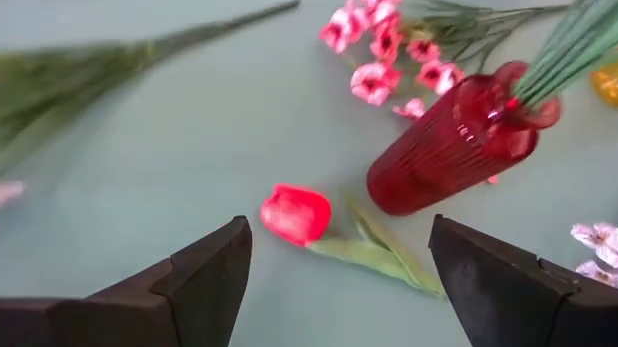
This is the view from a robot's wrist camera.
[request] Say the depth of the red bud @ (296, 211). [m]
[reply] 0.213 m
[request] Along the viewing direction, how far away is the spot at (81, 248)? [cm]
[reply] 20.2 cm
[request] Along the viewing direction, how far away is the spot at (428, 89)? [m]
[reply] 0.298 m
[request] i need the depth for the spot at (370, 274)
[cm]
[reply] 23.3 cm
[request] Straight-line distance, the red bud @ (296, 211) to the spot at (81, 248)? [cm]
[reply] 13.6 cm
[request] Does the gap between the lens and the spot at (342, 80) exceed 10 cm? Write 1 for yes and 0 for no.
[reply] 1
